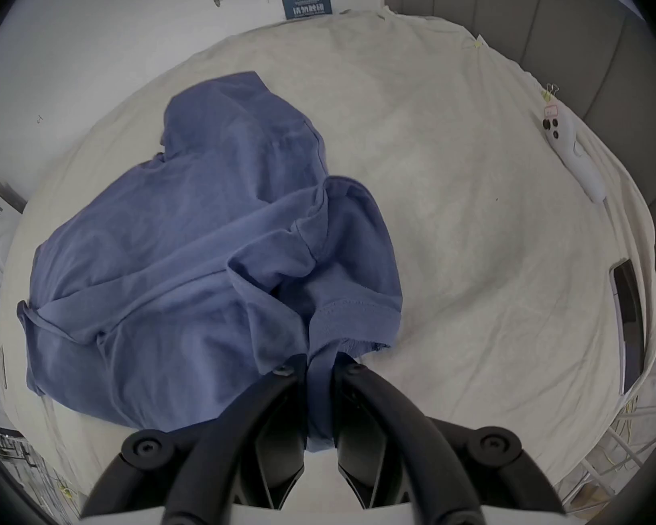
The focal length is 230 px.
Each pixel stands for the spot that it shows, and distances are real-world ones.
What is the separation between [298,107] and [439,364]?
267 mm

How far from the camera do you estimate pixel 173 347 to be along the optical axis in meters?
0.150

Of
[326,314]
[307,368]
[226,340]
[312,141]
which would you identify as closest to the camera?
[307,368]

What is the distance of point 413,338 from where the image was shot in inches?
5.18

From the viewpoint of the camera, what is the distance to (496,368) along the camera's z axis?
116mm

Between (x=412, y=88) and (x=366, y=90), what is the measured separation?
5.5 centimetres

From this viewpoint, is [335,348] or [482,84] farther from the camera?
[482,84]

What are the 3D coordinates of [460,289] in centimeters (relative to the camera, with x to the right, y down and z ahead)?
(8.9, 1.9, 13.7)

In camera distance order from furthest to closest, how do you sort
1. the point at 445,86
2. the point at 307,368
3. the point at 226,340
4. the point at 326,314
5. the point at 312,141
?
the point at 445,86 → the point at 312,141 → the point at 226,340 → the point at 326,314 → the point at 307,368

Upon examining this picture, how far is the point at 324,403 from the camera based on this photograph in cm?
8.9

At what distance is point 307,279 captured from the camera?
0.142m

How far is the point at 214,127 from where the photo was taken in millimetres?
190

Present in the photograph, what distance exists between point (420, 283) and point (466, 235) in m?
0.052

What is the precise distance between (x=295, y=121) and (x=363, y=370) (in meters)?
0.211

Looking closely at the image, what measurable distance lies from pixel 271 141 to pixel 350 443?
0.222 meters

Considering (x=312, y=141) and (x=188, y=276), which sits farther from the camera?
(x=312, y=141)

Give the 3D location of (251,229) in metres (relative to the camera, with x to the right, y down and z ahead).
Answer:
(-0.054, -0.024, 0.156)

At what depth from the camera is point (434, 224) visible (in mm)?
152

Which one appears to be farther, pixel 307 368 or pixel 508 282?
pixel 508 282

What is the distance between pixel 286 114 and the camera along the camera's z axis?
0.194 m

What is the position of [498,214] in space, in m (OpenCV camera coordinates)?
(0.138, -0.038, 0.149)

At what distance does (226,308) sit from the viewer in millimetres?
152

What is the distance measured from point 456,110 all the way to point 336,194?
0.594 feet
